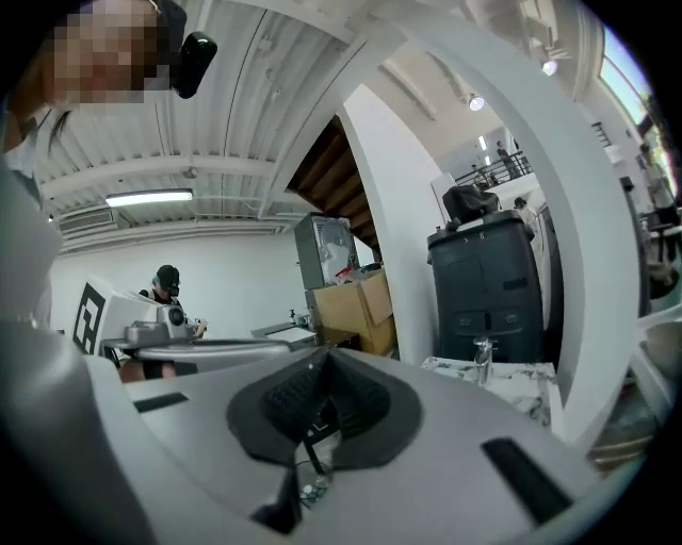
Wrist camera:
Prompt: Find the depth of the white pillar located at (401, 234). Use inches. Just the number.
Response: 38.4

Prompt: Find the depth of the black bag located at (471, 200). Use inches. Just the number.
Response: 25.3

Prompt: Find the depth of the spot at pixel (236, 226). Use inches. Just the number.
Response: 98.9

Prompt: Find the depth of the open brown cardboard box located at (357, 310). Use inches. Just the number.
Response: 35.6

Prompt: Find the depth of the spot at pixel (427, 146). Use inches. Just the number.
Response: 144.5

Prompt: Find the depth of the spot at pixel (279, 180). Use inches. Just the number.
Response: 74.1

